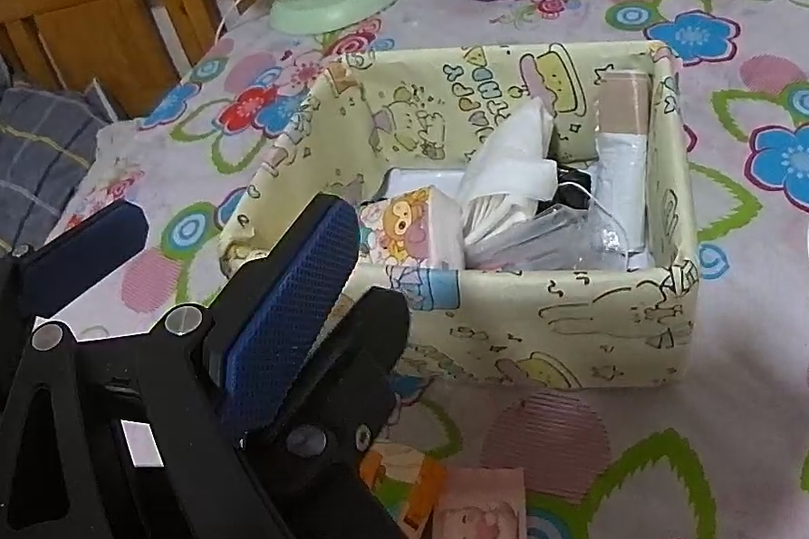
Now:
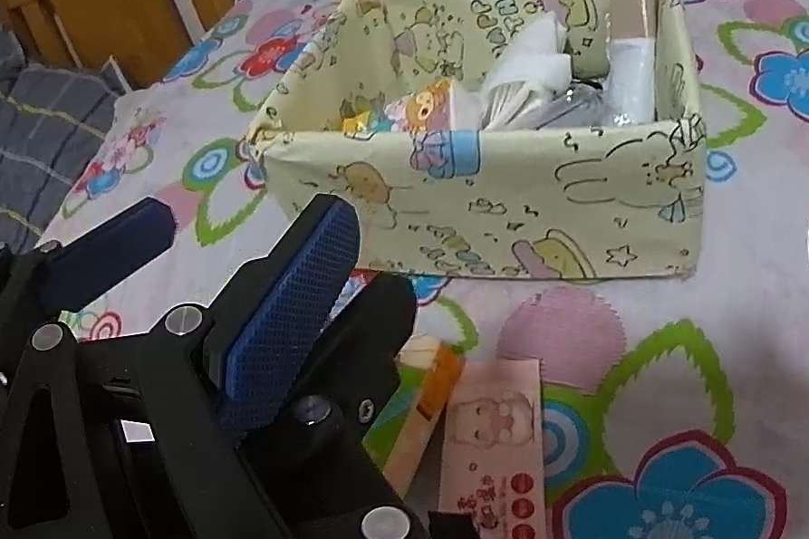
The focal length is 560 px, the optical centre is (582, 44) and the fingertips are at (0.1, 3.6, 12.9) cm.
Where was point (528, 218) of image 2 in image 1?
[511, 343]
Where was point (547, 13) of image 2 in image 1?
[533, 99]
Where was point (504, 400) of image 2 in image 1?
[489, 510]
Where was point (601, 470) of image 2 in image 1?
out of view
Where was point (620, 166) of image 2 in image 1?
[607, 309]
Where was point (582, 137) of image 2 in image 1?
[567, 284]
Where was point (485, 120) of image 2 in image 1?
[466, 229]
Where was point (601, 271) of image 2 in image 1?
[586, 383]
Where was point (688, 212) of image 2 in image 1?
[677, 341]
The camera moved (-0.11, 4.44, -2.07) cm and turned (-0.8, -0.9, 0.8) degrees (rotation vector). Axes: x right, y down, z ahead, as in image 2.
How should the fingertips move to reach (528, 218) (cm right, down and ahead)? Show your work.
Same point in image 1: (511, 343)
Lens distortion: too large to triangulate
Depth: about 21.9 cm
Right of the camera: about -2.2 cm
Down from the camera: about 7.1 cm
Offset = (right, down, depth) - fingertips = (-2.2, 7.1, 21.9) - (0.1, 3.6, 12.9) = (-2.3, 3.5, 9.0) cm
If I closed now, would that point be between the fingertips? no
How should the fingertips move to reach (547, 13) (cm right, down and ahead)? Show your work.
Same point in image 1: (533, 99)
Lens distortion: small
With the camera's turn undone = (533, 99) rotated by (0.8, 0.9, -0.8) degrees = (543, 92)
Shift in y = 92 - 13 = 79 px
Pixels from centre = 92 - 44 = 48 px
Depth = (focal length * move down - pixels from centre * move ahead) / shift = (560 * 4.44 - 48 * (-2.07)) / 79 = (2486.4 - (-99.36)) / 79 = 2585.76 / 79 = 32.7 cm
Right of the camera = (x - centre x) * depth / focal length = (547 - 582) * 32.7 / 560 = -2.0 cm
Down from the camera = (y - centre y) * depth / focal length = (13 - 44) * 32.7 / 560 = -1.8 cm
Offset = (right, down, depth) - fingertips = (-2.0, -1.8, 32.7) - (0.1, 3.6, 12.9) = (-2.1, -5.4, 19.8) cm
If I closed now, would that point be between the fingertips? no
